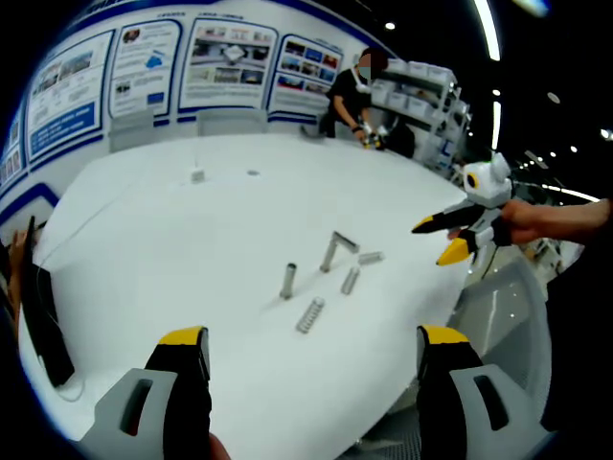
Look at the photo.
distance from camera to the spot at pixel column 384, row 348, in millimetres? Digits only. 224
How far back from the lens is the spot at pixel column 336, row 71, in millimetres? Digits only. 2104
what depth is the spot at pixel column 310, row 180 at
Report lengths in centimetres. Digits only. 60.7
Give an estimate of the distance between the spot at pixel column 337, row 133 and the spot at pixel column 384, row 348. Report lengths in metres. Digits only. 1.614
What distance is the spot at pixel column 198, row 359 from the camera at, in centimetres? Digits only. 6.6
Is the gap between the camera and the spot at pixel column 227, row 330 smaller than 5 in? No.
